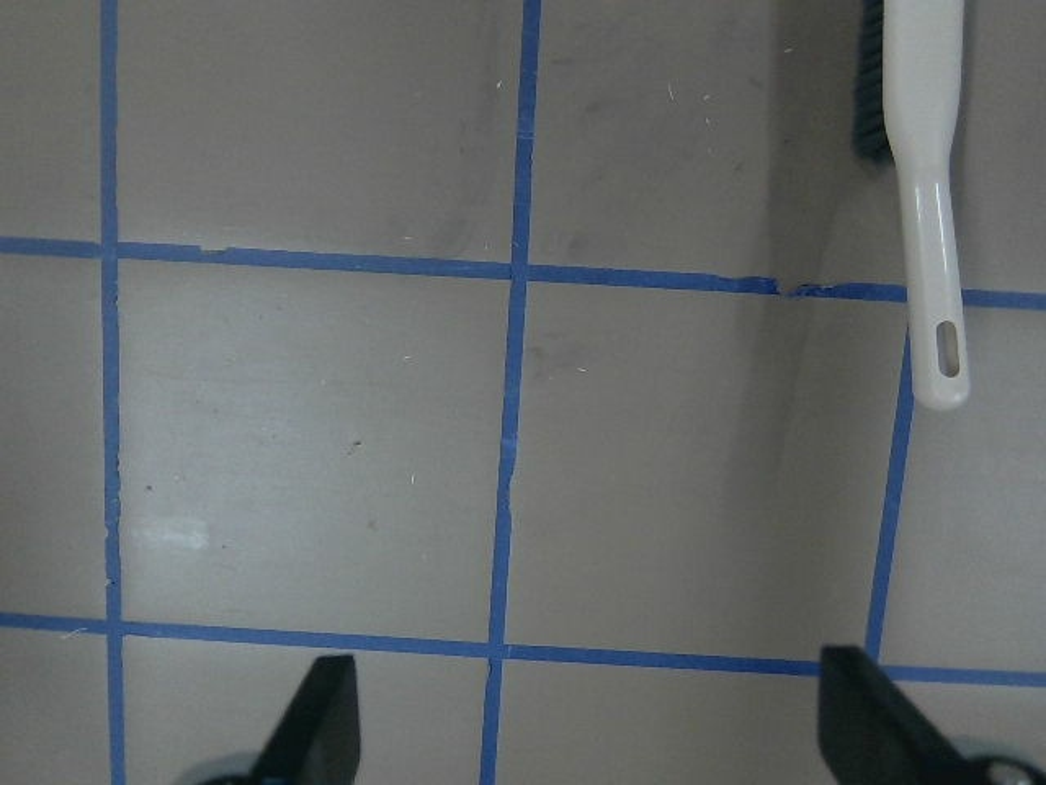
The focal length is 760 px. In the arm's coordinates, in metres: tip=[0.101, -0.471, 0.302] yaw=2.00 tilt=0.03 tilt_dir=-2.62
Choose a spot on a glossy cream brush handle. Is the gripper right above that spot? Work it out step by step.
Glossy cream brush handle: at (920, 28)
Spot straight below the gripper: (551, 453)
Gap right in the picture ≈ 0.187 m
Gap up in the picture ≈ 0.219 m
Picture right, in the arm's axes = (cos(yaw), sin(yaw)) = (cos(2.00), sin(2.00)) = (-0.416, 0.909)
Picture up, in the arm's axes = (-sin(yaw), cos(yaw)) = (-0.909, -0.416)
Move = gap right × picture right + gap up × picture up = 0.187 × (-0.416, 0.909) + 0.219 × (-0.909, -0.416) = (-0.277, 0.079) m
Target = tip + move = (0.101, -0.471) + (-0.277, 0.079) = (-0.176, -0.392) m
Distance to move = √((-0.277)² + 0.079²) = 0.288 m
Lined up (within 0.02 m)? 0.288 ≥ 0.02, so no
